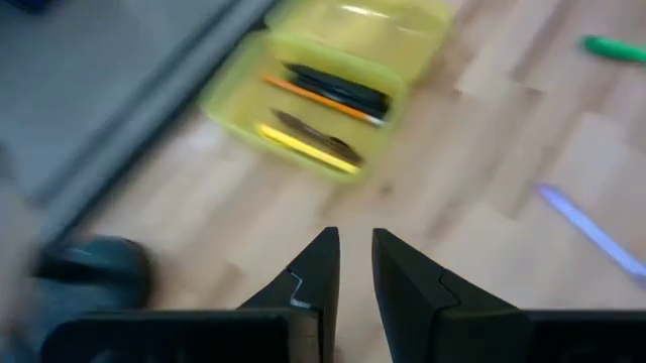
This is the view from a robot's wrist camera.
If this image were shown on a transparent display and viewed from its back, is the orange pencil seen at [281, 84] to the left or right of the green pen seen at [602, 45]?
right
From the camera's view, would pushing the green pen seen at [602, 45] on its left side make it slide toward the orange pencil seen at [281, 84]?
no
